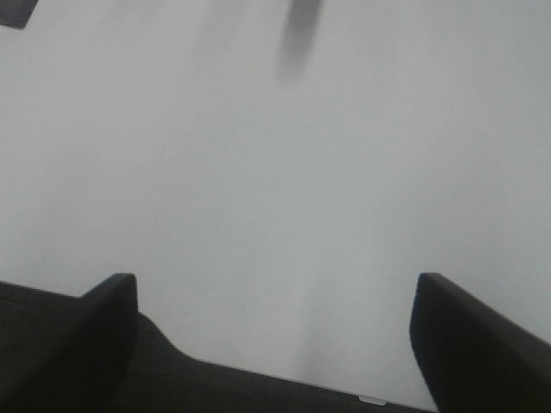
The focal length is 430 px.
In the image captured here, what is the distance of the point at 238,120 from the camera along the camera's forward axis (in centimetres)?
38.9

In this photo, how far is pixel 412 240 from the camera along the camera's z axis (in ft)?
1.131

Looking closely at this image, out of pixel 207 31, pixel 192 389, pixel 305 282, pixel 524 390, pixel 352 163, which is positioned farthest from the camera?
pixel 207 31

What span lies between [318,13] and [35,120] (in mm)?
289

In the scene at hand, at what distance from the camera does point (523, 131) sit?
386mm

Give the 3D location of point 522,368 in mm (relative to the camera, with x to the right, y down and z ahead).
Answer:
(42, 30, 74)

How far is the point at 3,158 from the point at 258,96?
0.226 meters

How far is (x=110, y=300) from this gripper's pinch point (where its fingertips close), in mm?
44

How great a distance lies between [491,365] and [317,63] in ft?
1.209

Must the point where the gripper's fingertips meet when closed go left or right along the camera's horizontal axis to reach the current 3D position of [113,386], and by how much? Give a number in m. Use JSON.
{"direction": "left", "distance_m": 0.039}

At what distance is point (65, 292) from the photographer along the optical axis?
0.327 meters

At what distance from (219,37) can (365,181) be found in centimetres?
20.6

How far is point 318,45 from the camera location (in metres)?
0.426

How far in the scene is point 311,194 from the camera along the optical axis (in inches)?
14.17

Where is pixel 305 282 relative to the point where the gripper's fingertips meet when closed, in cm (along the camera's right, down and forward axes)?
(2.2, 3.9, 21.0)

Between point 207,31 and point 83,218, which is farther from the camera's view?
point 207,31

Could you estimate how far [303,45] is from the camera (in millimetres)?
426

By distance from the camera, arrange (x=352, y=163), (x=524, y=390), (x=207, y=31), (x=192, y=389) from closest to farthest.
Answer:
1. (x=524, y=390)
2. (x=192, y=389)
3. (x=352, y=163)
4. (x=207, y=31)

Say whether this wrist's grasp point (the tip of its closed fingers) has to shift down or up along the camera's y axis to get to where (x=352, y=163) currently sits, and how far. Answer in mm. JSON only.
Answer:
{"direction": "up", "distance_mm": 55}

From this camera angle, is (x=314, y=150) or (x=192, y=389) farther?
(x=314, y=150)

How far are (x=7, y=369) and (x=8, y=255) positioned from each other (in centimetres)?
31.3

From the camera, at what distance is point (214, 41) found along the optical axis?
427mm

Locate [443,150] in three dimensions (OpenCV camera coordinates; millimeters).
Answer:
(147, -36, 378)

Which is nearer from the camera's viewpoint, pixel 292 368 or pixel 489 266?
pixel 292 368

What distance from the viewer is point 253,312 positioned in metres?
0.321

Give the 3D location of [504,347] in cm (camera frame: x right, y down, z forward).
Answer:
(4.3, 2.9, 8.1)

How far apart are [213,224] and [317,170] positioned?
9.9cm
